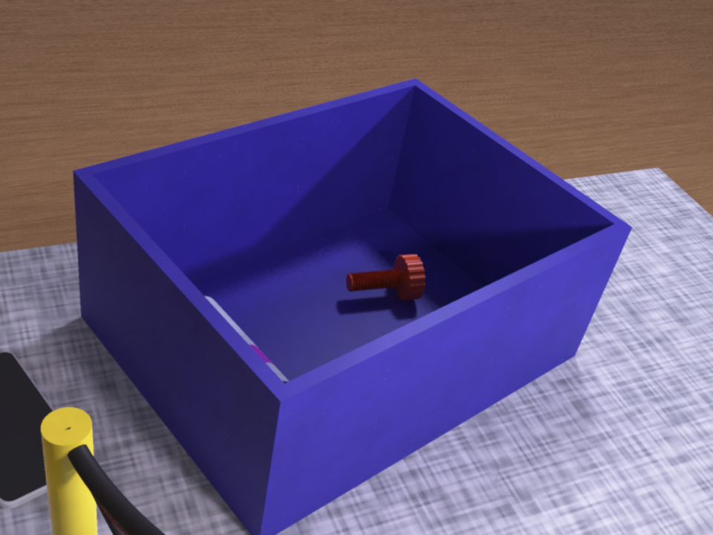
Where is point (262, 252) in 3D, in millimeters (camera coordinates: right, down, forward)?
(-102, -16, 962)

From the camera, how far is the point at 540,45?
3162 millimetres

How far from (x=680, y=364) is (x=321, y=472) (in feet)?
1.469

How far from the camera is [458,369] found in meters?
0.751

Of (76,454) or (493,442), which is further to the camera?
(493,442)

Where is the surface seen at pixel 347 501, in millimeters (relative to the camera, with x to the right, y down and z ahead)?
(-8, 195, 743)

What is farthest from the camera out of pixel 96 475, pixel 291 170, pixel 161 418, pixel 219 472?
pixel 291 170

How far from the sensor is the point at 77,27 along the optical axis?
8.938ft

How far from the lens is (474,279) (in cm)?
98.9

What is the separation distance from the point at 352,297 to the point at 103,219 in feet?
0.975

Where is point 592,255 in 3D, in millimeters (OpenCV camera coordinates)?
(211, -11, 795)

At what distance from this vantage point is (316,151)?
0.921m

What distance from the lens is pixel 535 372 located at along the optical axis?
2.882 feet

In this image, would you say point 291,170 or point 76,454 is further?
point 291,170

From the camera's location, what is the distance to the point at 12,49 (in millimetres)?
2564

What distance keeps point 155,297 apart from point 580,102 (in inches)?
94.97

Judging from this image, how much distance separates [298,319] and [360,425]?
226 millimetres

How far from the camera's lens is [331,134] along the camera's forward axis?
92.2cm

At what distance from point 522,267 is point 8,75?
1.974 metres

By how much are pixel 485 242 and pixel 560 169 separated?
165.4 centimetres

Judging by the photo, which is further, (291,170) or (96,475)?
(291,170)

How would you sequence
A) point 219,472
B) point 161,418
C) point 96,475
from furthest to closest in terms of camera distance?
1. point 161,418
2. point 219,472
3. point 96,475

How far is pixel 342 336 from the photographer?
0.889 meters
